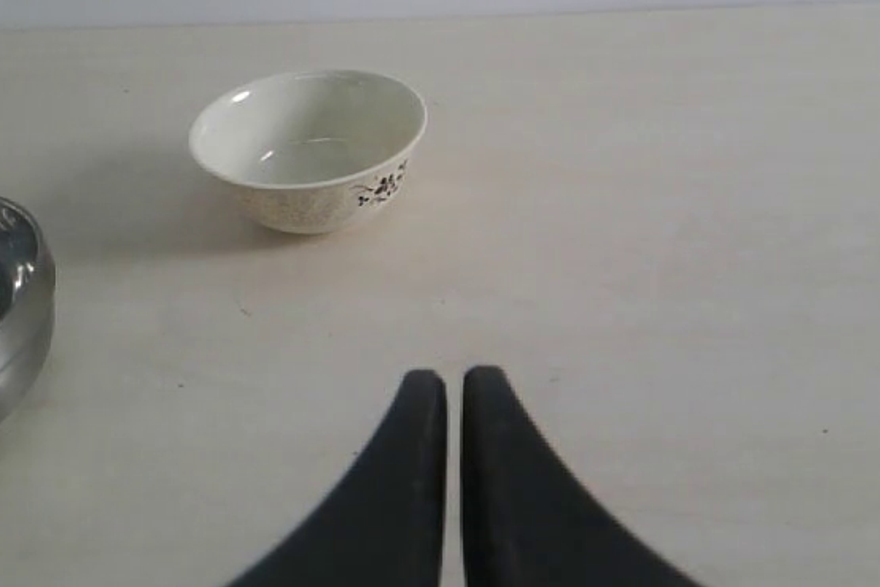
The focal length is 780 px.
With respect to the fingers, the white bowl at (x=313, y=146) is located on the left.
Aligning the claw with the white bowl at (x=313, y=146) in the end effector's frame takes 3.3 in left and 2.1 in down.
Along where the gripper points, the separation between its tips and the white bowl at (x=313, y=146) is 14.1 in.
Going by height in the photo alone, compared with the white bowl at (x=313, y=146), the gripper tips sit lower.
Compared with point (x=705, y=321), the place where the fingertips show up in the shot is lower.
